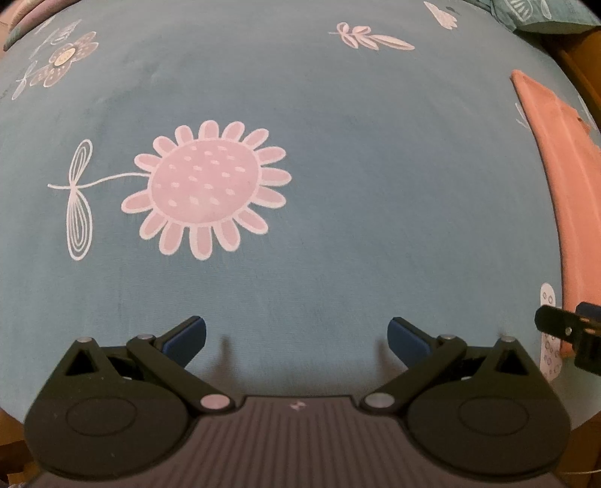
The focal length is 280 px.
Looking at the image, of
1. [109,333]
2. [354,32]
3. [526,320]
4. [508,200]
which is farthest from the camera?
[354,32]

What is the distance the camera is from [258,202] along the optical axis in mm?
187

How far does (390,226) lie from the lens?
0.190 metres

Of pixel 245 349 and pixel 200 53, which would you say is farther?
pixel 200 53

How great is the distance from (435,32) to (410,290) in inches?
17.03

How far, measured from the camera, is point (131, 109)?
0.205m

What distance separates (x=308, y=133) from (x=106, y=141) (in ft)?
0.595

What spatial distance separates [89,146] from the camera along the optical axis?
0.193 metres

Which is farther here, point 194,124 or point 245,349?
point 194,124

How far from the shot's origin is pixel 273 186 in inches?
7.53

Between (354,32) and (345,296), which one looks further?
(354,32)

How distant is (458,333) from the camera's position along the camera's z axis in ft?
0.562

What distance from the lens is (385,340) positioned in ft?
0.549

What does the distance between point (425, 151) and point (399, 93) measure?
7.3cm

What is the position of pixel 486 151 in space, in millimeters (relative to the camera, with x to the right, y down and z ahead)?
(193, -104, 226)

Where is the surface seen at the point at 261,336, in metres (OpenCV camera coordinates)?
(-0.022, 0.050, 0.163)

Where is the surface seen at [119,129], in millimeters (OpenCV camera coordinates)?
(-162, -112, 199)

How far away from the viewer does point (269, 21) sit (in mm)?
257

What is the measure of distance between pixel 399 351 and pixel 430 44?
16.35 inches

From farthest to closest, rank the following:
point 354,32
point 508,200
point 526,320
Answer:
point 354,32, point 508,200, point 526,320

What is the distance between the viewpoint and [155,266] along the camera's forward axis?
16.9 cm

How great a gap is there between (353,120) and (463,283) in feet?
0.518

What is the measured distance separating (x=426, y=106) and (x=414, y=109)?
0.021 metres
